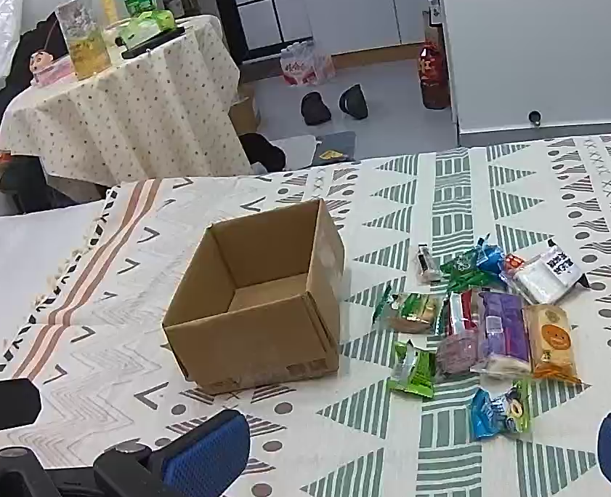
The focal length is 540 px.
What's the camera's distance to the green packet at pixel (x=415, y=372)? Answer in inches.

About 18.7 in from the camera.

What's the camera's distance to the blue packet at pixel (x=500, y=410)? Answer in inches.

About 15.9 in from the camera.

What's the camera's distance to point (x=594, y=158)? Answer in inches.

About 28.3 in from the camera.

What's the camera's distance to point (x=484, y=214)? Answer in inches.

About 27.2 in from the camera.

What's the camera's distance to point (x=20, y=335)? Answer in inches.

About 30.7 in from the camera.

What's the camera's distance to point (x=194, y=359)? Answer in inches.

About 20.4 in from the camera.

